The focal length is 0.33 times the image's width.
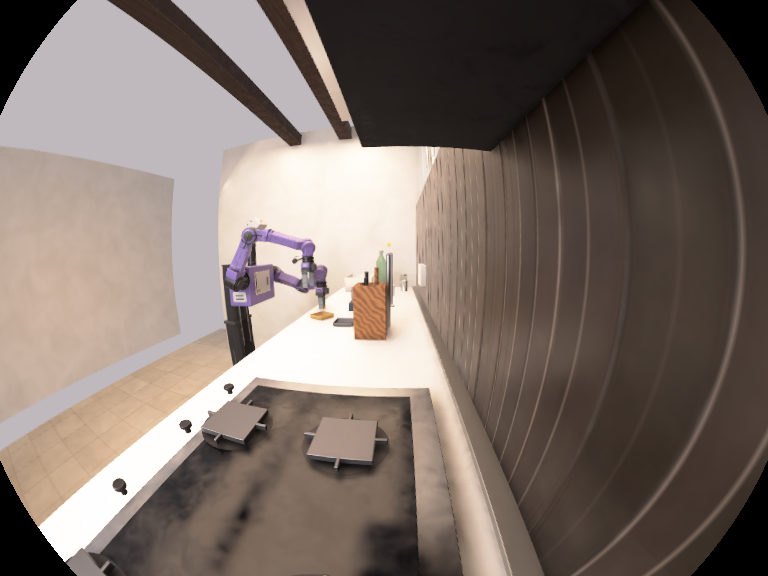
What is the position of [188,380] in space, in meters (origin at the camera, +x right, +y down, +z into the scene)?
(-2.113, 1.000, 2.043)

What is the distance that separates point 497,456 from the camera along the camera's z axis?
34.2 centimetres

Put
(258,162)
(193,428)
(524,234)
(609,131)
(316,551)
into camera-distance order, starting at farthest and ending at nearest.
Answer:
1. (258,162)
2. (193,428)
3. (524,234)
4. (316,551)
5. (609,131)

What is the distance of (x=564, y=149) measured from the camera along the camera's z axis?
0.622 feet

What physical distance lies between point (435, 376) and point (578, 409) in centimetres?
54.5

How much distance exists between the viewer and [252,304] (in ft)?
4.64

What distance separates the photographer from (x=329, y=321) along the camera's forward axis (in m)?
1.29

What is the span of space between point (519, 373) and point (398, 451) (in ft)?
0.72

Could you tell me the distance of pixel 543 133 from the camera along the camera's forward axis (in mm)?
221

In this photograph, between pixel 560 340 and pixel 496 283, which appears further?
pixel 496 283

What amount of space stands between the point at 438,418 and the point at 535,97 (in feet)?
1.96

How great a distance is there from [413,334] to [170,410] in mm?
2231

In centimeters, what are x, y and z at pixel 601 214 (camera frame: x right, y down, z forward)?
(18.6, -6.3, 15.5)

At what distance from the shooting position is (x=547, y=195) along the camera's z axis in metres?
0.24

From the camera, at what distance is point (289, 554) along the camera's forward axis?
0.490ft

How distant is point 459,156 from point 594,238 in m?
0.56

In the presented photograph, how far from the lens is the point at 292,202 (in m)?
2.62

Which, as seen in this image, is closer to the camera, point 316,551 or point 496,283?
point 316,551

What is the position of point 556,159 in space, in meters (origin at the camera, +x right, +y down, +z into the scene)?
(0.189, -0.141, 0.208)

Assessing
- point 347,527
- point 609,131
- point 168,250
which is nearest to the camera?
point 609,131

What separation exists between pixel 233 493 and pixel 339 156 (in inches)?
113.68

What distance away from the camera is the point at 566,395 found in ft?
0.65

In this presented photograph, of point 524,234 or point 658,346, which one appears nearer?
point 658,346
